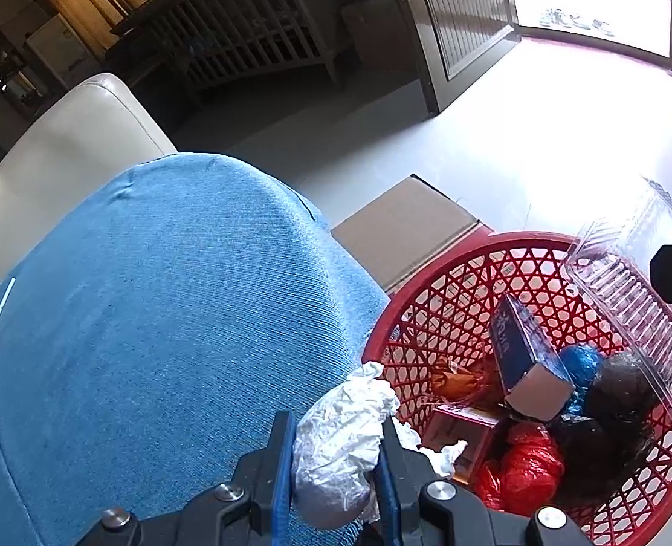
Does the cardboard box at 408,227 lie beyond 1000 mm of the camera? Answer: No.
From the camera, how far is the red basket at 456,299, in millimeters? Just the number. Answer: 283
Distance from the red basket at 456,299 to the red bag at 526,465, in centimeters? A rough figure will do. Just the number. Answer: 14
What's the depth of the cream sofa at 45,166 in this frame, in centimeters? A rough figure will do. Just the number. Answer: 59
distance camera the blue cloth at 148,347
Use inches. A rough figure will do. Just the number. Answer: 10
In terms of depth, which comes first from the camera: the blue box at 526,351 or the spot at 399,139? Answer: blue box at 526,351
